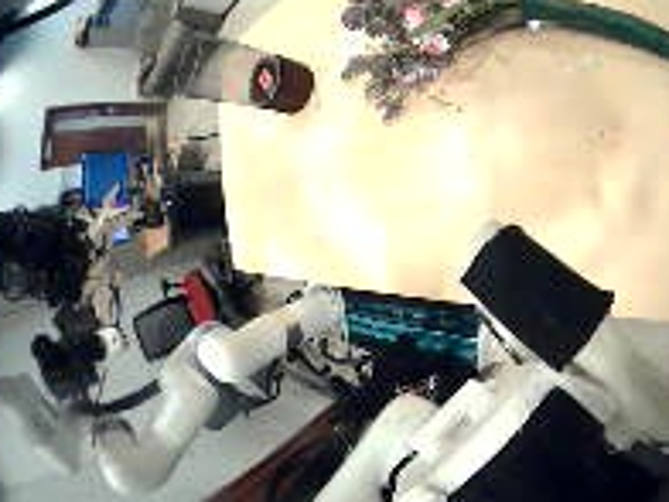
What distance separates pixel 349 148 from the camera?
1.512 ft

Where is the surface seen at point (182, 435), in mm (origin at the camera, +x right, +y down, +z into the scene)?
(-282, 317, 361)

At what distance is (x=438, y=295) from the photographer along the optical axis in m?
0.395

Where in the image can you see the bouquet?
(472, 8)

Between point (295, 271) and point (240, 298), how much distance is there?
198.6 centimetres

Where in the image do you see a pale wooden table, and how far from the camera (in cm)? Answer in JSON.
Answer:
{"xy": [575, 145], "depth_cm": 22.1}

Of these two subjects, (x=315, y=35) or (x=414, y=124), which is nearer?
(x=414, y=124)

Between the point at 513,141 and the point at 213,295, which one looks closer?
the point at 513,141

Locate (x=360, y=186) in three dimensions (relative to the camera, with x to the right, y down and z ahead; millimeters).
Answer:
(45, -118, 462)

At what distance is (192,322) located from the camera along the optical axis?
81.14 inches

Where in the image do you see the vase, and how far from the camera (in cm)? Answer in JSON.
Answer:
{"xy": [281, 83], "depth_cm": 44.7}

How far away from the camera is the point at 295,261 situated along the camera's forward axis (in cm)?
63.0

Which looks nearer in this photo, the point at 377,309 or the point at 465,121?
the point at 465,121

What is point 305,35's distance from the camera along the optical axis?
1.591 feet

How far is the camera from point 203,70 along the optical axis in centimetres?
34.6

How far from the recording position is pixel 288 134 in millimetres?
568

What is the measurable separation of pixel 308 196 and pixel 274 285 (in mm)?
1605

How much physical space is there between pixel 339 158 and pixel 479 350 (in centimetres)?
44.1

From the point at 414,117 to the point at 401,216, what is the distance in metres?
0.163

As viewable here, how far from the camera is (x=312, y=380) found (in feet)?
6.575
